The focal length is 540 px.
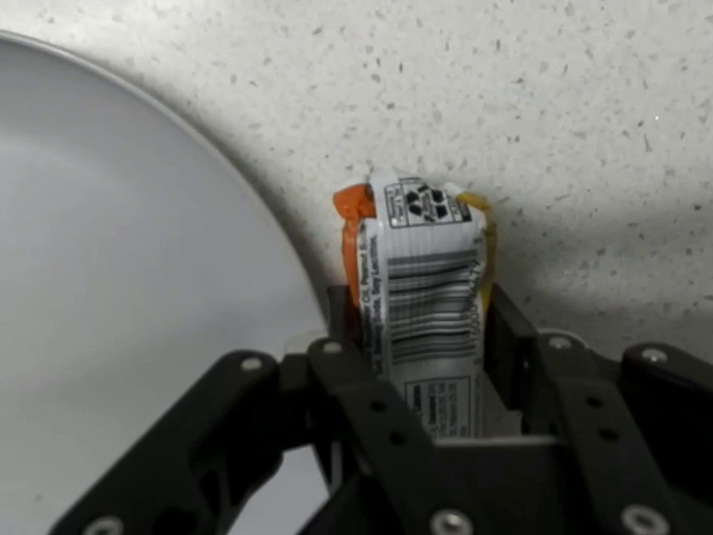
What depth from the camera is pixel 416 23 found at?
0.558ft

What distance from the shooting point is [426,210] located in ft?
0.483

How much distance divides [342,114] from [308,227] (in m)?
0.039

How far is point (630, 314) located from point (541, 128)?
7.0 cm

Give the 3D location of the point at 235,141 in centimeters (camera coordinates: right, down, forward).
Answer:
(-4.1, -4.2, 17.9)

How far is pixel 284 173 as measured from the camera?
0.181m

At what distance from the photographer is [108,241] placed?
0.608 feet

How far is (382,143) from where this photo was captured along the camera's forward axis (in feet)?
0.587

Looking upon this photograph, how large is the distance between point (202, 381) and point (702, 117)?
0.169m

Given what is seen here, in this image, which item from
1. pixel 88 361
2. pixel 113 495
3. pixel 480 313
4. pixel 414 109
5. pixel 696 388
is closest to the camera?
pixel 113 495

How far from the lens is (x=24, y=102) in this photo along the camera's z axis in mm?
171

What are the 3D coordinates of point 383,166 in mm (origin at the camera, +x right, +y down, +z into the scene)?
(9, -33, 181)

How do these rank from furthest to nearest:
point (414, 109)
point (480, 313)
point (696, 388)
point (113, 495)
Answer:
point (414, 109)
point (480, 313)
point (696, 388)
point (113, 495)

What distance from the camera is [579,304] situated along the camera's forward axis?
7.52 inches

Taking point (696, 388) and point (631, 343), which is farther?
point (631, 343)

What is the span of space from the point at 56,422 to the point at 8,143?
0.347 feet

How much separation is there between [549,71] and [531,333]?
8.7 centimetres

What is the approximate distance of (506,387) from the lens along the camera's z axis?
145 mm

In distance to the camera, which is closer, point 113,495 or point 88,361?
point 113,495

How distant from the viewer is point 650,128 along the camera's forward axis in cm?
17.7

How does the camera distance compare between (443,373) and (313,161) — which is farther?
(313,161)

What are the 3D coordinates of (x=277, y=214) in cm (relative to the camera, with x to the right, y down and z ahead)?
(-2.7, -1.8, 18.5)
